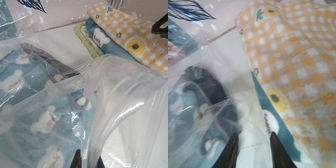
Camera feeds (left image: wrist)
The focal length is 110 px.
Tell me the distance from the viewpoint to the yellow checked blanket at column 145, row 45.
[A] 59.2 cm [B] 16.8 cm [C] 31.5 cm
C
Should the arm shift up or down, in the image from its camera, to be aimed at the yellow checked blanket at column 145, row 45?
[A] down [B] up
B
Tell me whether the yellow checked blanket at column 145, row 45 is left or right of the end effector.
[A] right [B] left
A
